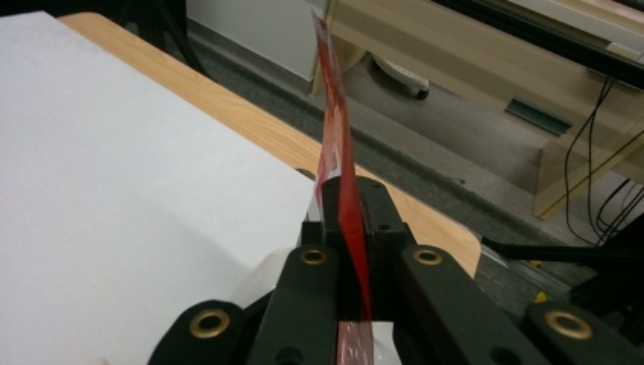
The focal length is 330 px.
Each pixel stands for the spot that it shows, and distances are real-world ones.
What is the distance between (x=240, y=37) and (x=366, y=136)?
812mm

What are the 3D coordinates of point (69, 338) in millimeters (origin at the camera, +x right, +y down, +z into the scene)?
(-199, 123, 258)

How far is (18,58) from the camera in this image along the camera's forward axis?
465 mm

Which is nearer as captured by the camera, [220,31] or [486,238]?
[486,238]

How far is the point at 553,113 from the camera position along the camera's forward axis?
1.141m

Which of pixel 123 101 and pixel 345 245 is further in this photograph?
pixel 123 101

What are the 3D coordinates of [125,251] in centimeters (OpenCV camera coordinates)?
(-18.8, 6.7, 31.4)

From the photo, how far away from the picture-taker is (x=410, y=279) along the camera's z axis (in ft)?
0.215

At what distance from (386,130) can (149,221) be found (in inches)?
53.11

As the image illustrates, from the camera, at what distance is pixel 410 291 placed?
65mm

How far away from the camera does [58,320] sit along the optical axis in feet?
0.870

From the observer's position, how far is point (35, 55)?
47.7 cm

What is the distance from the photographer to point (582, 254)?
1.018 metres

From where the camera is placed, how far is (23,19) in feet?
1.735

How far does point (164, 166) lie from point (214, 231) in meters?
0.112

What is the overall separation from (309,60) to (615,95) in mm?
1136

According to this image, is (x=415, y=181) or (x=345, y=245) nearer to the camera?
(x=345, y=245)

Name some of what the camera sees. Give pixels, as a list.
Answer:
- bag (339, 149)
